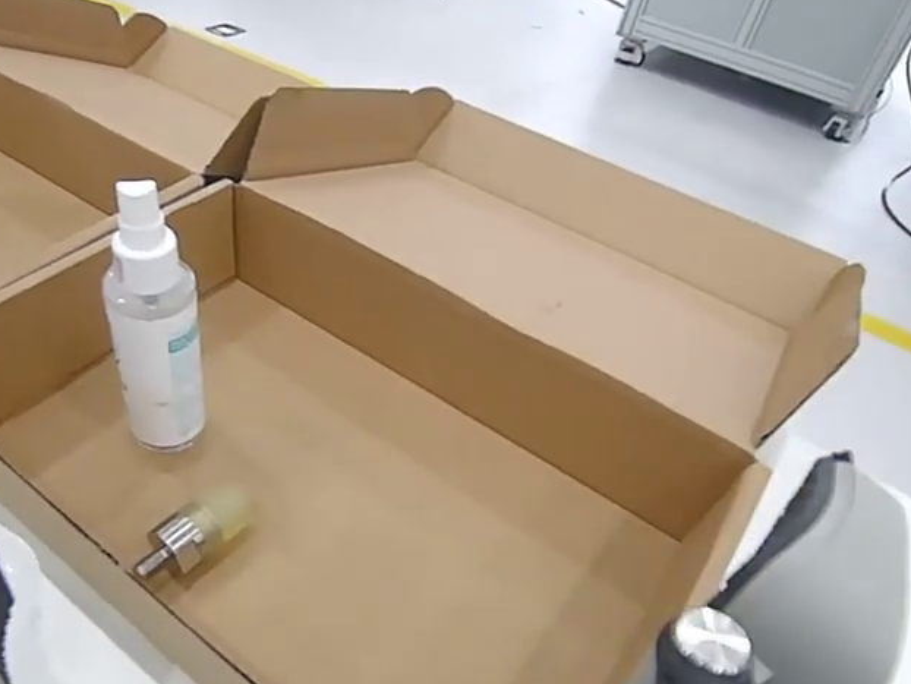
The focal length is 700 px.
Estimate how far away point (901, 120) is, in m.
2.777
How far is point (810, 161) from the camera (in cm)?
234.5
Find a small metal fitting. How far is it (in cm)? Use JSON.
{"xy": [195, 535], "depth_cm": 30.9}
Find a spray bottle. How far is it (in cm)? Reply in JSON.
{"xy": [153, 333], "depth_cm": 30.2}
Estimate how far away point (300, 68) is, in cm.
231.7
